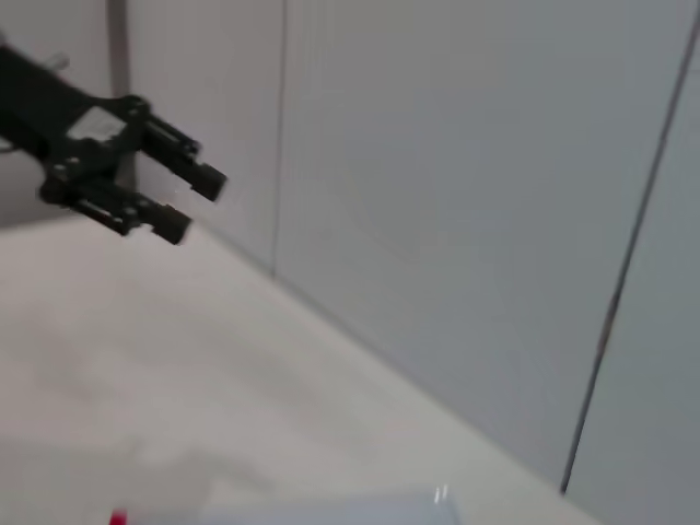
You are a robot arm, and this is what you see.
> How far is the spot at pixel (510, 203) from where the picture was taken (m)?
0.483 metres.
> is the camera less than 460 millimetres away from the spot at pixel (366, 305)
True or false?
False.
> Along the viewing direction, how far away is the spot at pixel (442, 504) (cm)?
47.9 centimetres.
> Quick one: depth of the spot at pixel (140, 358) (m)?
0.613 metres.
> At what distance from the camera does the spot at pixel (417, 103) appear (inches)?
20.8 inches.
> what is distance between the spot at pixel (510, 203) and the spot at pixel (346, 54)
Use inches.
8.2 inches.
